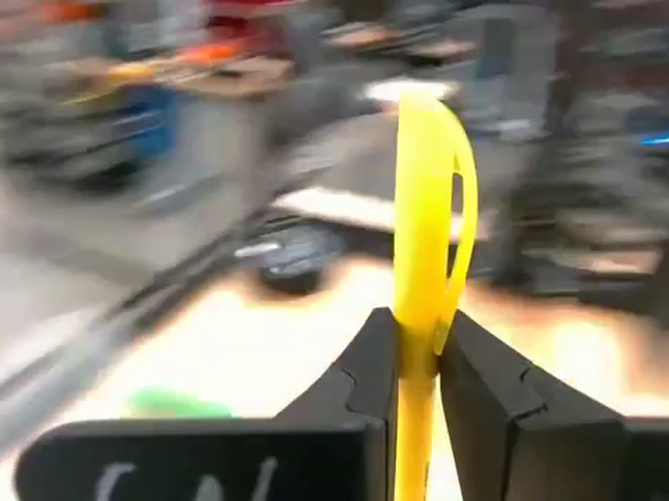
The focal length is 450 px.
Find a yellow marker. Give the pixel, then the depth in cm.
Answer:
(421, 181), 8.7 cm

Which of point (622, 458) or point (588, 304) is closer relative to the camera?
point (622, 458)

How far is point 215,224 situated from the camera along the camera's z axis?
266.7 centimetres

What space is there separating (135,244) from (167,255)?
227mm

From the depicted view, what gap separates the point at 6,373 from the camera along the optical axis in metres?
0.356

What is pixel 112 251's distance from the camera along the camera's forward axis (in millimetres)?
2399

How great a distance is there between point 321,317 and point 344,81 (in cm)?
25.9

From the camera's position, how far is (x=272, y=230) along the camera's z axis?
65.5cm

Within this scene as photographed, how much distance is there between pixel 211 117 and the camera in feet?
10.967

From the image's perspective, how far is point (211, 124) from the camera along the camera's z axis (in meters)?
3.324

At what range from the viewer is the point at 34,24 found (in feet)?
8.710

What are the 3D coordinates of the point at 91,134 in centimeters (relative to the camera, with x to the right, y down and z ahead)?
(-145.2, -70.0, 286.3)

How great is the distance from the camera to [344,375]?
0.071 meters

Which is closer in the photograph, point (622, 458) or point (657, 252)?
point (622, 458)

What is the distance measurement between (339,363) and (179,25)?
123.70 inches

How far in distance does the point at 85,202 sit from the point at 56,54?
832 mm

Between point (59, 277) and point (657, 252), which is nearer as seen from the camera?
point (657, 252)

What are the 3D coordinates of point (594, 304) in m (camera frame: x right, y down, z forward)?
(0.334, 0.069, 0.547)
